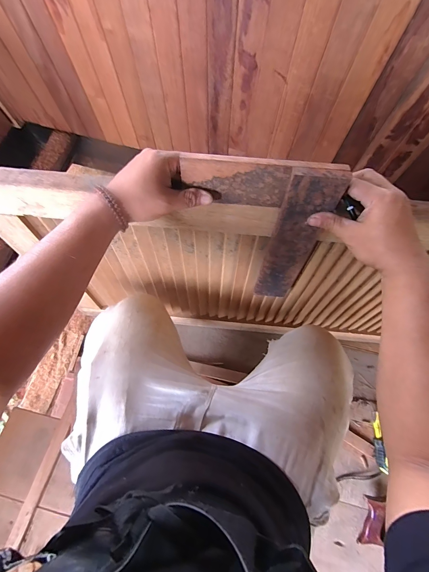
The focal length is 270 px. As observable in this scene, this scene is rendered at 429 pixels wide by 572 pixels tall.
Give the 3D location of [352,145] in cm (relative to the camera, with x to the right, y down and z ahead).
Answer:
(38.3, -38.9, 76.2)

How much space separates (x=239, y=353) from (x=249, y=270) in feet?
1.167

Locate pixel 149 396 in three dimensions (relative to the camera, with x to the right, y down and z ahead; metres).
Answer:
(-0.107, 0.181, 0.450)

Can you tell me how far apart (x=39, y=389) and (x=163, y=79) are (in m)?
1.653

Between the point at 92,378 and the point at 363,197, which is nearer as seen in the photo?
the point at 363,197

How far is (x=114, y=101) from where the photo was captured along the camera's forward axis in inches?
33.67

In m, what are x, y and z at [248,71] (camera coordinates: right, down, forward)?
(0.081, -0.517, 0.661)

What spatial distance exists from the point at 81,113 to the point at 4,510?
1.176 metres

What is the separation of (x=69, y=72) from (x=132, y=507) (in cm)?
105.6

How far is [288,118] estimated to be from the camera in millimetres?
743

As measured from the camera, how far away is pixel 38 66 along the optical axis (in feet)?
2.641

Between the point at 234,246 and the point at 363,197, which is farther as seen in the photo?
the point at 234,246

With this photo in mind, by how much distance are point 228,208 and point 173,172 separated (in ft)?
0.290

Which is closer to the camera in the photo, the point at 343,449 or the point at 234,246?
the point at 234,246

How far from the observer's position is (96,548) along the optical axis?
21.1 centimetres

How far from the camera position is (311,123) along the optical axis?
737mm

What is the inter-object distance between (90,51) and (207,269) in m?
0.684

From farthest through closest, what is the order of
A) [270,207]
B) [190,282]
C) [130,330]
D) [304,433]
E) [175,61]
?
[175,61] > [190,282] > [130,330] > [304,433] > [270,207]

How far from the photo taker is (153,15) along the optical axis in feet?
1.974

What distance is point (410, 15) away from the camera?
0.496 meters

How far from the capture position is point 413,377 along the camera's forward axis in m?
0.290

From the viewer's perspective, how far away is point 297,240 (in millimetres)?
403

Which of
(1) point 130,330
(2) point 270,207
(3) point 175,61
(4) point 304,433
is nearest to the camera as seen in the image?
(2) point 270,207
